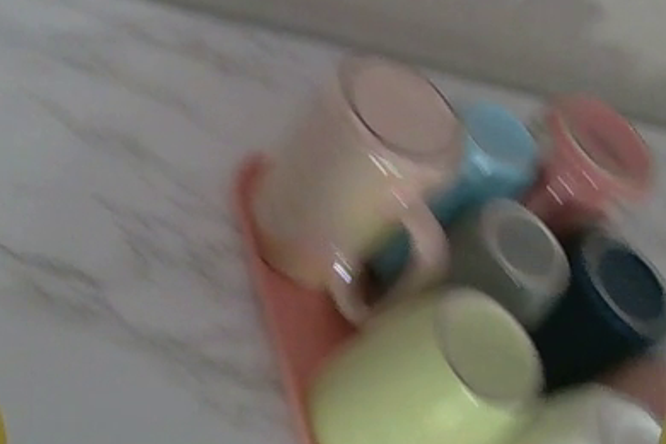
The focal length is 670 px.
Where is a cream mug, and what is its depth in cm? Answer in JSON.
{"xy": [379, 140], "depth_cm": 32.4}
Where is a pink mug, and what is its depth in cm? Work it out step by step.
Position in the image: (595, 163)
Edge pixels: (538, 129), (620, 202)
Size in pixels = √((620 - 538)² + (202 - 129)²) = 110 px
True size ≈ 6.7 cm
Depth = focal length · true size / size in pixels = 670 · 6.7 / 110 = 40.8 cm
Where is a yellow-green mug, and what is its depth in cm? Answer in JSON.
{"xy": [427, 391], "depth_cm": 28.4}
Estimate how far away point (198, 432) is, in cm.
32.4
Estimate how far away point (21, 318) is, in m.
0.32
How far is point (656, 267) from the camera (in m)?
0.60
